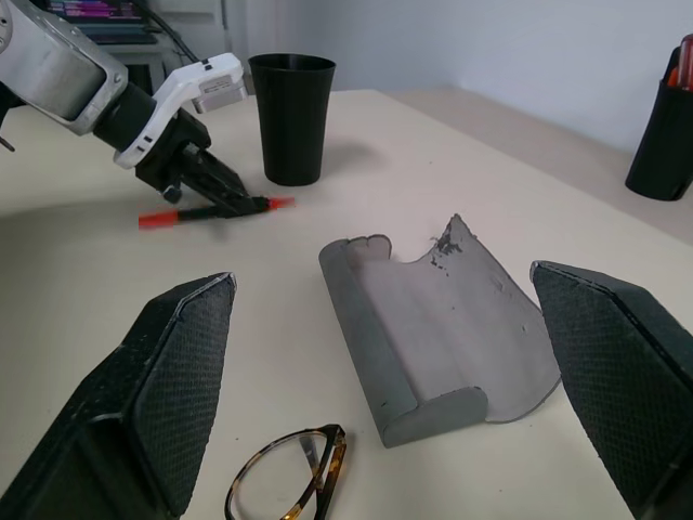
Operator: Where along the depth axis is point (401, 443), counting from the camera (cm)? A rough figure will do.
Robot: 21 cm
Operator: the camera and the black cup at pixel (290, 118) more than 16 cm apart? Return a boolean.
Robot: True
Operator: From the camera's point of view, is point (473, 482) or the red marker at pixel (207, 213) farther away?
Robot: The red marker at pixel (207, 213)
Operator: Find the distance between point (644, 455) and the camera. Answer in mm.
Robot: 65 mm
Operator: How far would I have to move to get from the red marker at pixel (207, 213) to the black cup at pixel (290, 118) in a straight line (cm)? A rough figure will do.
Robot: 12 cm
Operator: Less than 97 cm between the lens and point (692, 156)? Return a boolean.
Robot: True
